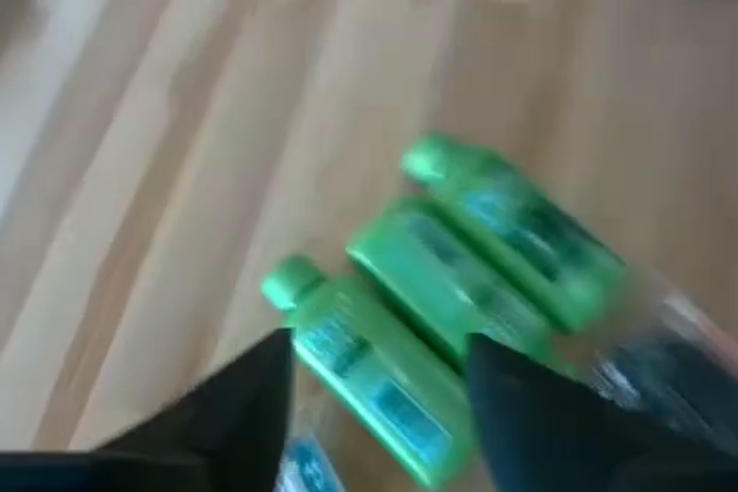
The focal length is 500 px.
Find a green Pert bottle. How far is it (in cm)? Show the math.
Pixel: (385, 373)
Edge pixels: (279, 263), (466, 459)
Size in pixels = sqrt((466 - 279)**2 + (459 - 263)**2) = 271 px
True size ~ 9.8 cm
Depth = focal length * true size / size in pixels = 500 * 9.8 / 271 = 18.1 cm
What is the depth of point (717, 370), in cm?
19.0
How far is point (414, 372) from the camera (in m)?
0.174
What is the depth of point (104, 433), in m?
0.197
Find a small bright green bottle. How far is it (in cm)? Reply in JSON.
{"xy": [460, 300], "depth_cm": 18.1}
